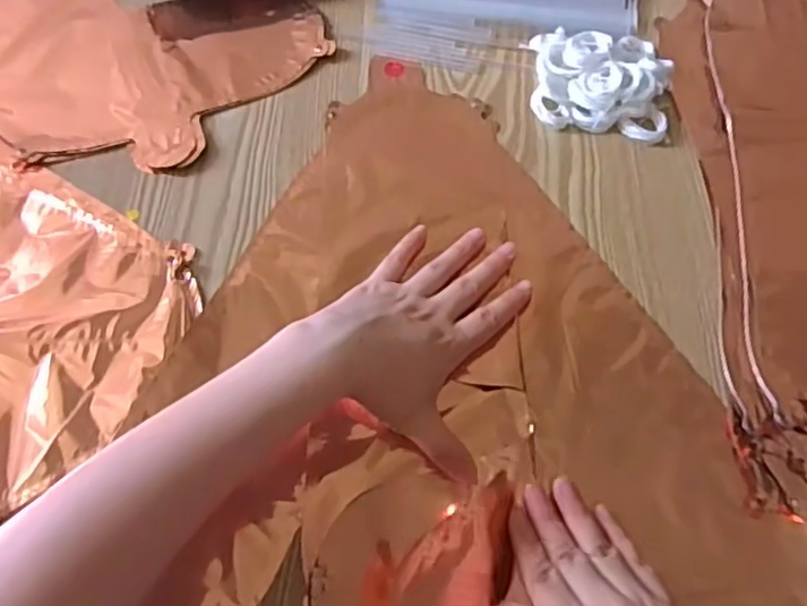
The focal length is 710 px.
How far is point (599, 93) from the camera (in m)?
0.519
